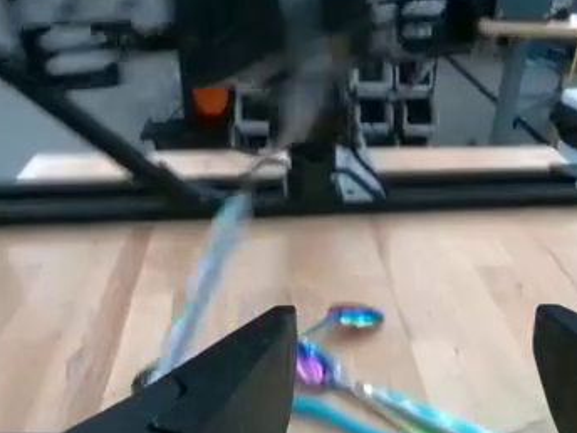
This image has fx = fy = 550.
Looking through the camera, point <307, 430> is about 37.3 cm away.
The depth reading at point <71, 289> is 52.0 cm.
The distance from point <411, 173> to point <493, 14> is 164.0 cm.
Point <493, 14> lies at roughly 200.4 cm from the camera.
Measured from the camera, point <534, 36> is 196.5 cm away.
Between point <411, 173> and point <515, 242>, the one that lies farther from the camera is point <411, 173>.
